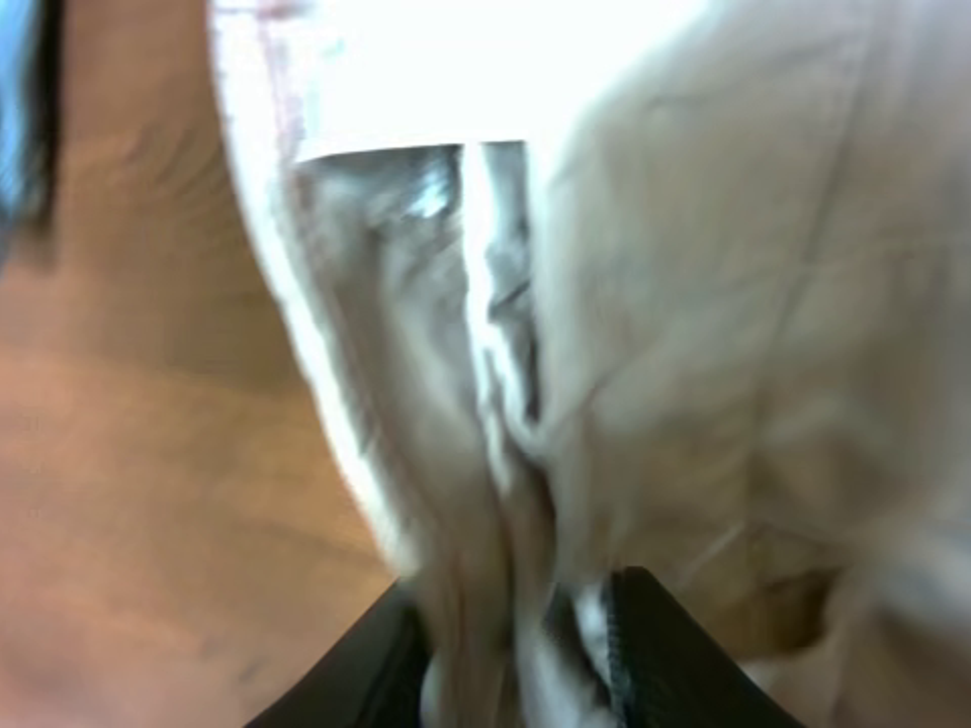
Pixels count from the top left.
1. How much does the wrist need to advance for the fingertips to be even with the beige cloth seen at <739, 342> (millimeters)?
For the fingertips to be even with the beige cloth seen at <739, 342>, the arm must advance 107 mm.
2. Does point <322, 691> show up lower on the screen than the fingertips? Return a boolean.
True.
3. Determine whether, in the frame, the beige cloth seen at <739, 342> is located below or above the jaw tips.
In the frame, the beige cloth seen at <739, 342> is above the jaw tips.
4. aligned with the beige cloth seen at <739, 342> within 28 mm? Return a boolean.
false
